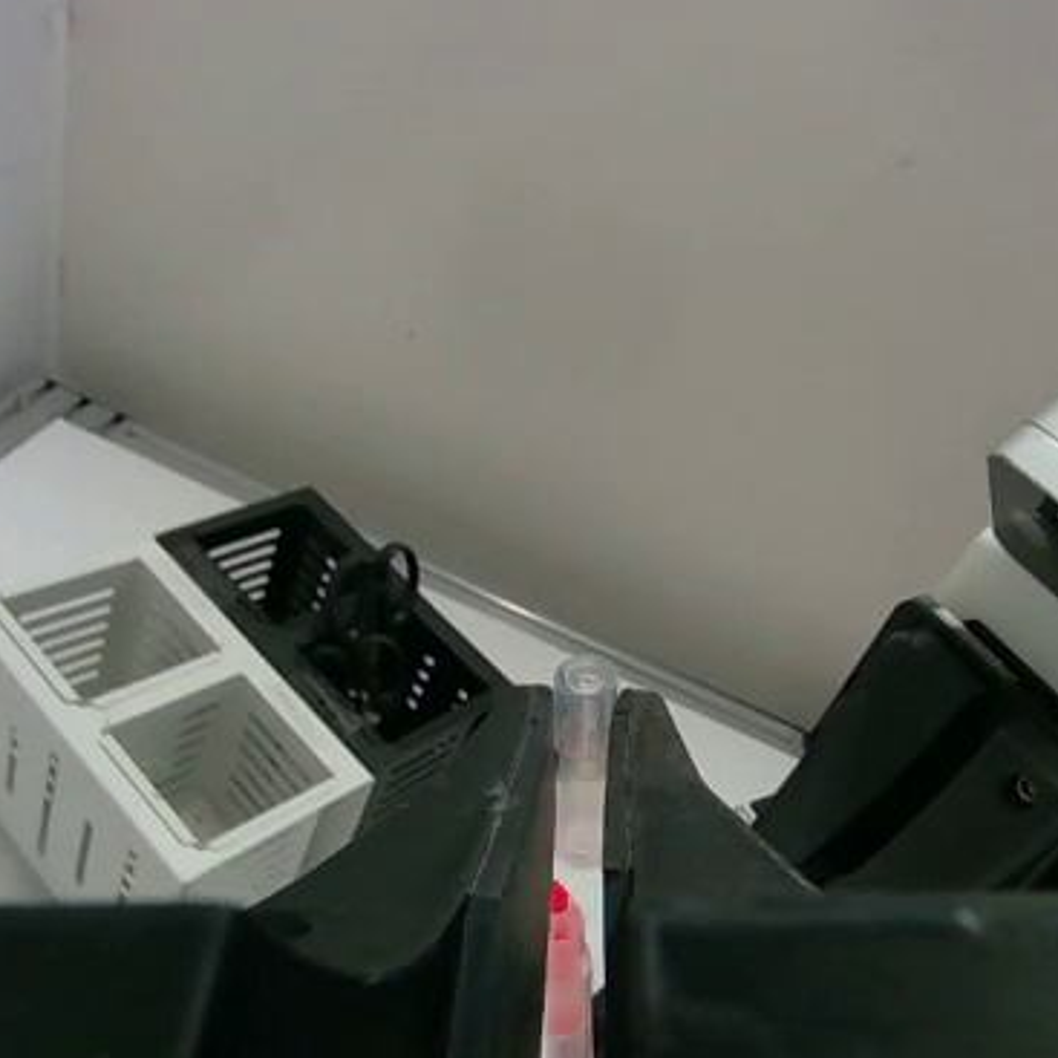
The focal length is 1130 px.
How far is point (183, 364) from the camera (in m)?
0.870
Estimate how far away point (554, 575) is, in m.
0.916
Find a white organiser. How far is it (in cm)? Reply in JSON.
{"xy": [119, 776], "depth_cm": 48.5}
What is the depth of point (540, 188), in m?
0.737
